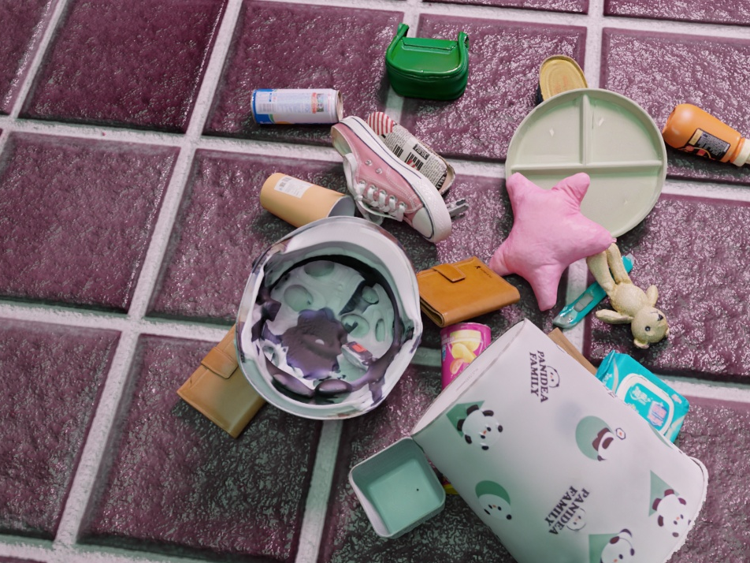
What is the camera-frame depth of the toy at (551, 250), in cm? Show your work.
Edge pixels: (552, 187), (551, 308)
Physical size across the line of sight ≈ 16.7 cm
Size in pixels = √((552 - 551)² + (308 - 187)²) = 121 px
Focal length ≈ 720 px
Depth = focal length · physical size / size in pixels = 720 · 16.7 / 121 = 99.4 cm
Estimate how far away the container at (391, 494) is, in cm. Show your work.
Edge pixels: (376, 453), (418, 525)
Physical size across the line of sight ≈ 10.1 cm
Size in pixels = √((418 - 376)² + (525 - 453)²) = 83 px
Depth = focal length · physical size / size in pixels = 720 · 10.1 / 83 = 87.6 cm
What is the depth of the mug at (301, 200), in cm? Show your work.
Edge pixels: (262, 185), (353, 215)
Physical size across the line of sight ≈ 13.9 cm
Size in pixels = √((353 - 262)² + (215 - 185)²) = 96 px
Depth = focal length · physical size / size in pixels = 720 · 13.9 / 96 = 104.2 cm
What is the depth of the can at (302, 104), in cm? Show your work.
Edge pixels: (250, 106), (343, 106)
Physical size across the line of sight ≈ 14.4 cm
Size in pixels = 343 - 250 = 93 px
Depth = focal length · physical size / size in pixels = 720 · 14.4 / 93 = 111.5 cm
